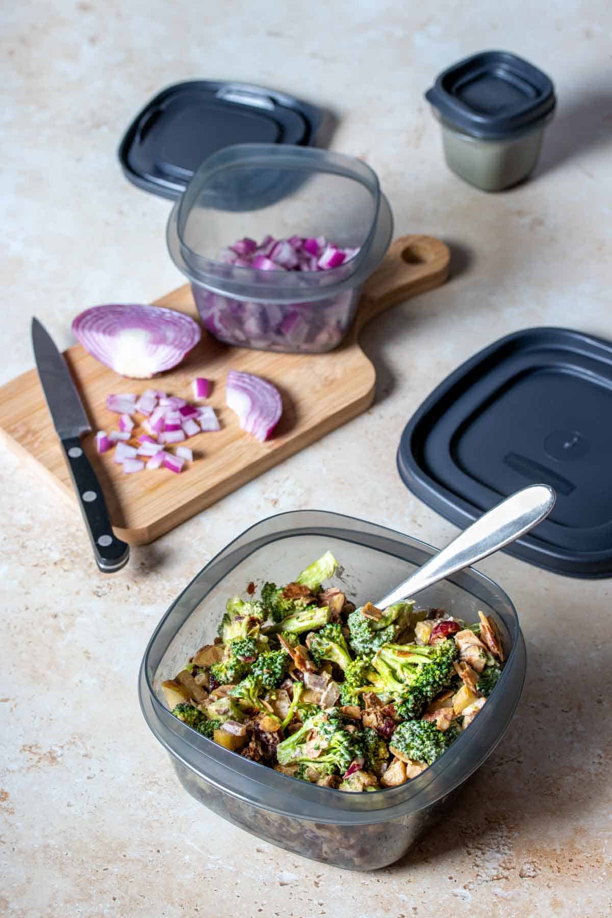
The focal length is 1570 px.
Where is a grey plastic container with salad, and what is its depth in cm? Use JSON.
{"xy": [329, 687], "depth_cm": 71.1}
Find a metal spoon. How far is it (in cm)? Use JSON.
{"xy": [479, 540], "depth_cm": 71.9}
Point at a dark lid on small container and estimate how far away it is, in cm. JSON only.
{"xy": [206, 129], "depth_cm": 110.6}
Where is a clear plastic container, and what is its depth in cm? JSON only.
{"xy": [276, 791], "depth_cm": 67.0}
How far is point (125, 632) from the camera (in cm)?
82.4
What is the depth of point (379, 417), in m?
0.92
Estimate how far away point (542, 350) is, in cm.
94.2
